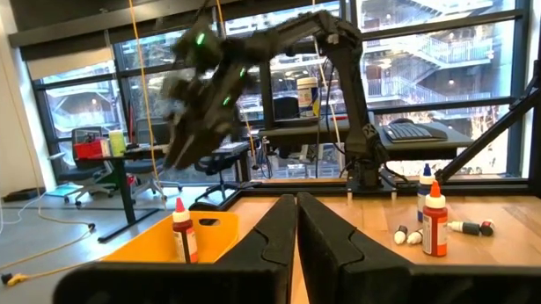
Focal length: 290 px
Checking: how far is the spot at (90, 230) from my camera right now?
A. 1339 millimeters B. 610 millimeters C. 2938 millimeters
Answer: C
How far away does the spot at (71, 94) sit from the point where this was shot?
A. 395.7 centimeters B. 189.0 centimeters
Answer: A
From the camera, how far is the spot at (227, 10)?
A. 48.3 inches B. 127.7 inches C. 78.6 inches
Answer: B
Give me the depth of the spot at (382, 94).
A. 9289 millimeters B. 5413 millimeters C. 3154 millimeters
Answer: C
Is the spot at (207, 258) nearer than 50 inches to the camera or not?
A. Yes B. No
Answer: A
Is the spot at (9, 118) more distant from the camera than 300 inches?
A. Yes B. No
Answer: B
